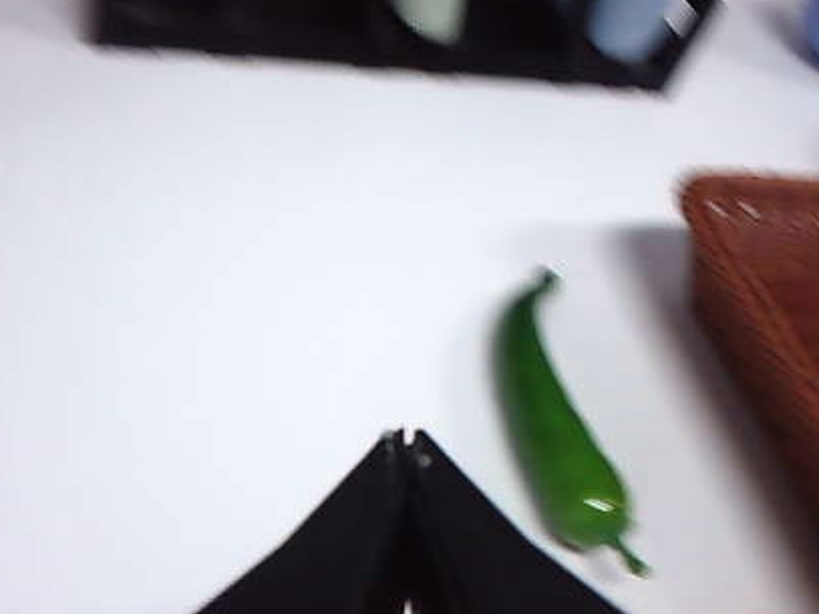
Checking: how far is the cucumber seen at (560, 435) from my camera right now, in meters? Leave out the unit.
0.371
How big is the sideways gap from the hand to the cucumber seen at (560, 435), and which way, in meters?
0.063 right
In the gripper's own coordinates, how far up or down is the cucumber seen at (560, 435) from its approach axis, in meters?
0.119 down
